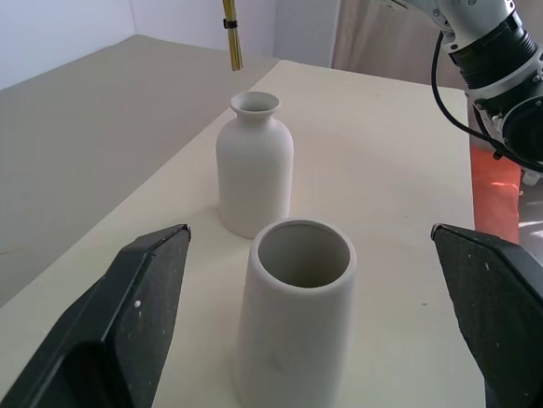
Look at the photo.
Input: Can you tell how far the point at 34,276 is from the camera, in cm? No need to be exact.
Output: about 34 centimeters
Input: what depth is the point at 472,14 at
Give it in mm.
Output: about 293 millimeters
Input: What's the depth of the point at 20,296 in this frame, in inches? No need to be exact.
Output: about 13 inches
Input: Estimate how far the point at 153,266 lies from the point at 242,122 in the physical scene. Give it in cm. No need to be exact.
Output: about 27 centimeters
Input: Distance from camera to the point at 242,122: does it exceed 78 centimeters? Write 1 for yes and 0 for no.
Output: 0
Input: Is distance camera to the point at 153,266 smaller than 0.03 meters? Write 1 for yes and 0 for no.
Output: 0
